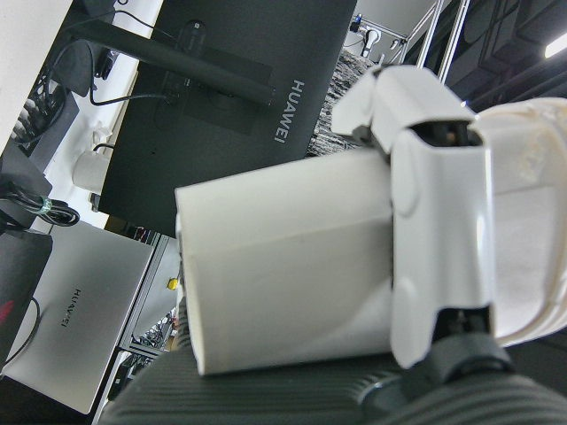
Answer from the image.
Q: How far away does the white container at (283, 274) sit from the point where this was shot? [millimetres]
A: about 94 mm
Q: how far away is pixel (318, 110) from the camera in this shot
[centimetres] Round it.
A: about 69 cm
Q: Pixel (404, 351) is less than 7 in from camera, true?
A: yes
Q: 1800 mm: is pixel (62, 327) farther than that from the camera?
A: no
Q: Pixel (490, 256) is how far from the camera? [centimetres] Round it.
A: about 8 cm
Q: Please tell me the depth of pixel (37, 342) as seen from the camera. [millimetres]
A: about 767 mm
